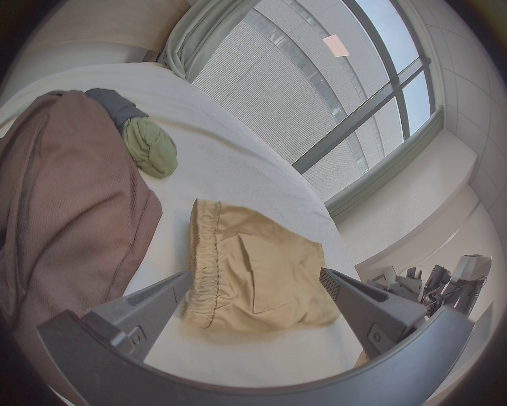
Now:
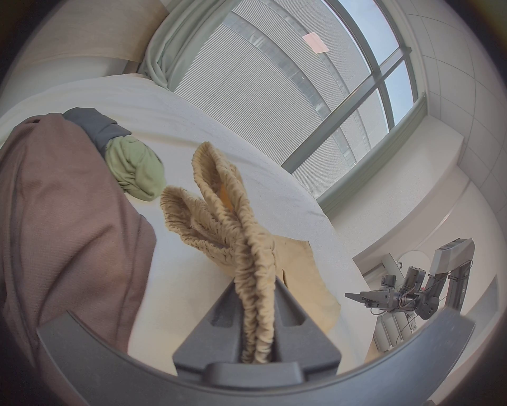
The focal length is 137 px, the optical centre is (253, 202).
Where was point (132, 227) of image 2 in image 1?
[140, 199]
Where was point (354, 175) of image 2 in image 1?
[364, 182]
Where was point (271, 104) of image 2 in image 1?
[287, 102]
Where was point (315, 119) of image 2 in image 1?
[331, 122]
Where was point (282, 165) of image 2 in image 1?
[293, 164]
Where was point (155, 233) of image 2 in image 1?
[162, 208]
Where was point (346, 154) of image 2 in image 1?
[359, 161]
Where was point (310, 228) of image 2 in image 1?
[315, 228]
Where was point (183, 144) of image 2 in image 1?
[197, 132]
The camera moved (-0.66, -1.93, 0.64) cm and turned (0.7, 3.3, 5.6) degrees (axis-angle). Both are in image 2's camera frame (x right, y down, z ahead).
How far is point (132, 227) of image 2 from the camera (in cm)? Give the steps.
Match in image 1: (140, 199)
Lens distortion: too large to triangulate
Estimated depth ~ 13.3 cm
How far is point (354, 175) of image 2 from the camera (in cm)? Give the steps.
Match in image 1: (364, 182)
Lens distortion: too large to triangulate
Estimated depth ~ 151.9 cm
